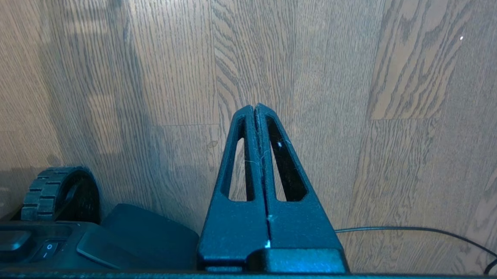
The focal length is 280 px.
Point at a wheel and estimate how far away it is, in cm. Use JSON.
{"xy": [61, 198], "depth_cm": 44.6}
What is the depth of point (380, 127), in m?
0.47
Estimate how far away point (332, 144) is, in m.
0.49
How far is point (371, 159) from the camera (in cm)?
50.0
